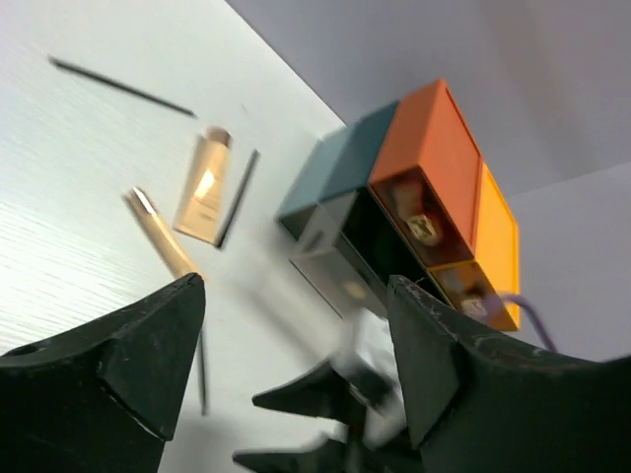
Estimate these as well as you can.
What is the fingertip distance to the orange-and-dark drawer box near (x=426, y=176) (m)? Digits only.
0.336
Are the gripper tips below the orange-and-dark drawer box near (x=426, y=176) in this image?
yes
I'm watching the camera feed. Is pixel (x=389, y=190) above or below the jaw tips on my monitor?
above
